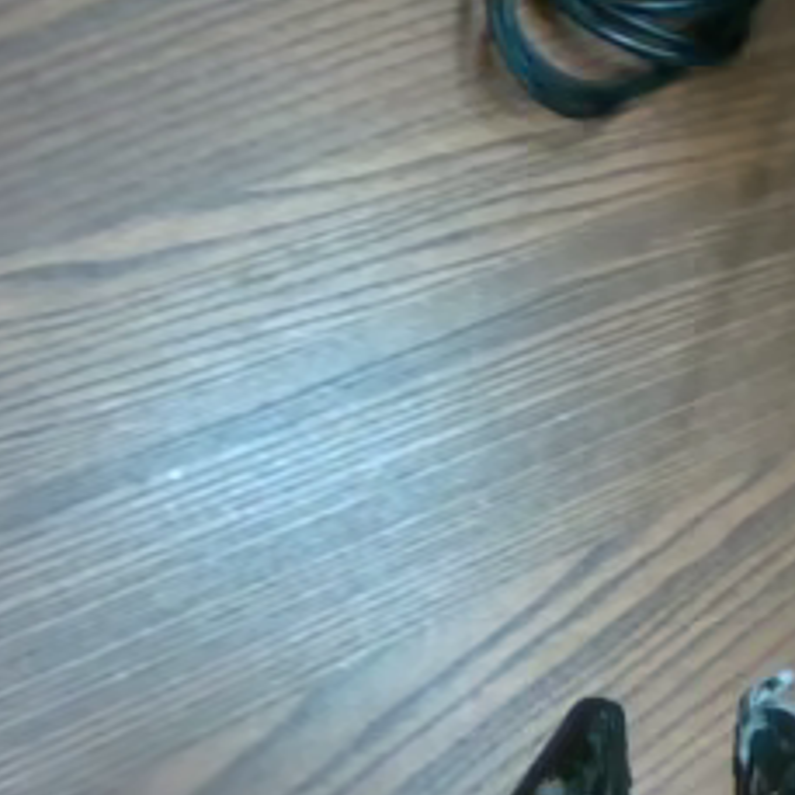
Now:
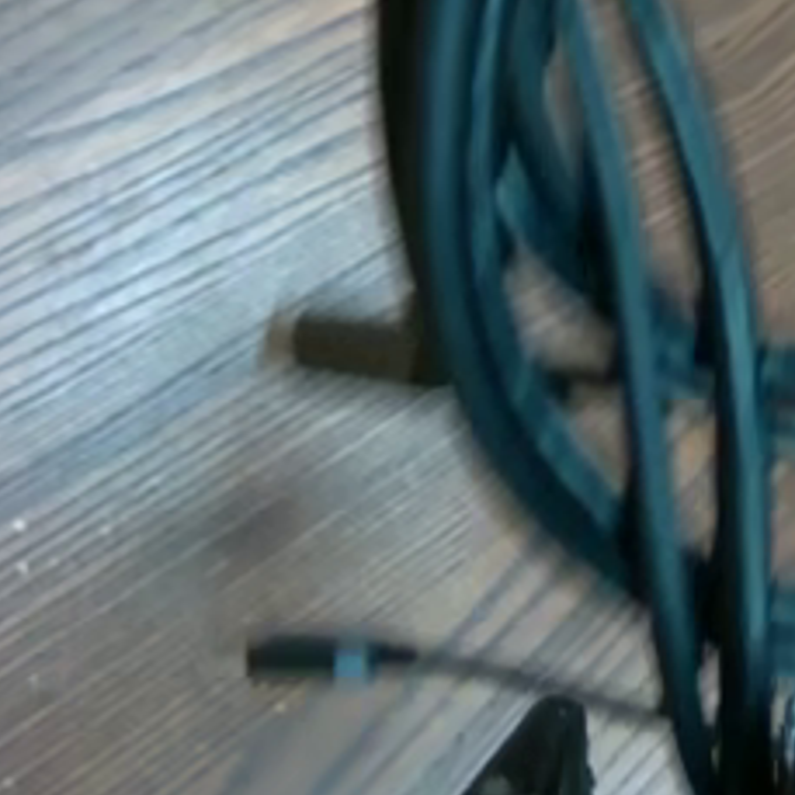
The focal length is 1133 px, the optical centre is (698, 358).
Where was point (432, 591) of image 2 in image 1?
[481, 597]
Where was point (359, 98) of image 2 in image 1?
[495, 202]
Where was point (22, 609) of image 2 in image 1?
[164, 539]
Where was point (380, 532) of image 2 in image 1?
[449, 539]
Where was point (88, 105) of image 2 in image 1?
[295, 175]
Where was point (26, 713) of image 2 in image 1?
[148, 623]
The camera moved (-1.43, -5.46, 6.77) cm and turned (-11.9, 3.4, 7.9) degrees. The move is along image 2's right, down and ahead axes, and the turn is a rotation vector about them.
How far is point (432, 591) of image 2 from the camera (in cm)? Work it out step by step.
Match in image 1: (481, 597)
Lens distortion: small
Without the rotation = (481, 597) rotated by (11.9, -3.4, -7.9) degrees = (435, 392)
Parallax in y = 392 - 591 = -199 px
Pixels from centre = 392 - 358 = 34 px
Depth = (focal length × move down - pixels from centre × move ahead) / parallax = (1133 × (-5.46) - 34 × 6.77) / (-199) = (-6186.18 - 230.18) / (-199) = -6416.36 / (-199) = 32.2 cm
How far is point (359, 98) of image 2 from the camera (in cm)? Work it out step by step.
Match in image 1: (495, 202)
Lens distortion: small
Without the rotation = (495, 202) rotated by (11.9, -3.4, -7.9) degrees = (375, -15)
Parallax in y = -15 - 98 = -113 px
Pixels from centre = -15 - 358 = -373 px
Depth = (focal length × move down - pixels from centre × move ahead) / parallax = (1133 × (-5.46) - (-373) × 6.77) / (-113) = (-6186.18 - (-2525.21)) / (-113) = -3660.97 / (-113) = 32.4 cm
